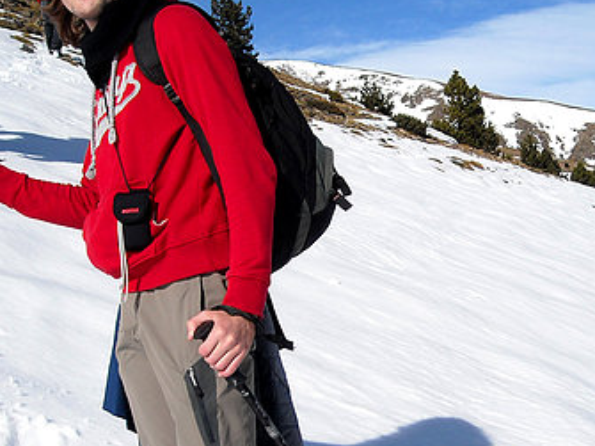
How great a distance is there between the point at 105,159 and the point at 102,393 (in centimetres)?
223

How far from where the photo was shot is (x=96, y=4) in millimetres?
1970

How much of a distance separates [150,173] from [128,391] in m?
0.69

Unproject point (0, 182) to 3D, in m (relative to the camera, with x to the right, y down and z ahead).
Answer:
(-1.00, -0.14, 2.31)

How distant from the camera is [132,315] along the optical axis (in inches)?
78.1

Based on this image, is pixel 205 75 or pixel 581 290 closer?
pixel 205 75

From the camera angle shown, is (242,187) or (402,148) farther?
(402,148)

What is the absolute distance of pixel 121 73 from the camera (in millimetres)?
1902

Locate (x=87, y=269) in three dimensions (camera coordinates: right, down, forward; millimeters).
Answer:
(-1797, 402, 5787)

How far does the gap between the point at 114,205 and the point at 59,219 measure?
2.02 ft

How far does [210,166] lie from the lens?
5.77 feet

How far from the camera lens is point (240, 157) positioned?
1.67m

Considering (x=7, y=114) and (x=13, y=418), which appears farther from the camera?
(x=7, y=114)

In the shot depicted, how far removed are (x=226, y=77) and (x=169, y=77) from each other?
6.1 inches

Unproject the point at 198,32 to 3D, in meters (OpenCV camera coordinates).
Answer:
(-0.26, -0.50, 1.77)

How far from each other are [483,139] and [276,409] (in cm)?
3765

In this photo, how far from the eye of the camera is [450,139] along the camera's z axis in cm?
2900

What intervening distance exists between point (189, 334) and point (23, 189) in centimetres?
98

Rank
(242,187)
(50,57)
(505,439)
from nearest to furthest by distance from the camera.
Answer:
(242,187) < (505,439) < (50,57)

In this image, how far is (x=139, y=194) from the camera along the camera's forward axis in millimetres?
1812

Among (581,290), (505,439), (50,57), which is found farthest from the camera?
(50,57)

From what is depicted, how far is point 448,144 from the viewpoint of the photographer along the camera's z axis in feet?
79.2

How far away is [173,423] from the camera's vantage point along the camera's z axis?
6.58 ft
